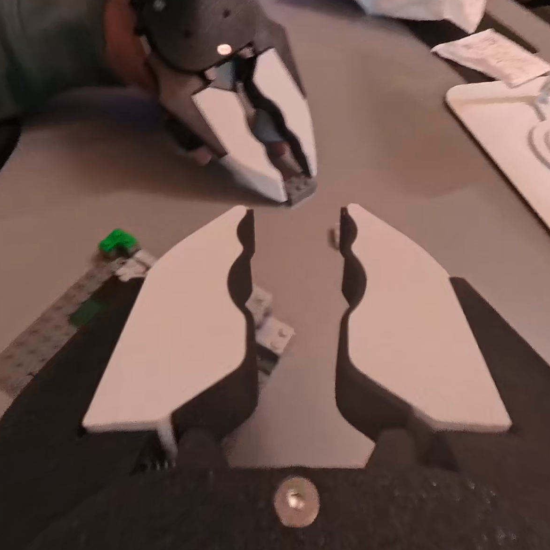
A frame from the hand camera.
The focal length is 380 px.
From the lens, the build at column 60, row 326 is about 22.6 centimeters away.
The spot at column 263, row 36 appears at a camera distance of 23.8 centimeters.
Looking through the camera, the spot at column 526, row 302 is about 24.4 centimeters away.
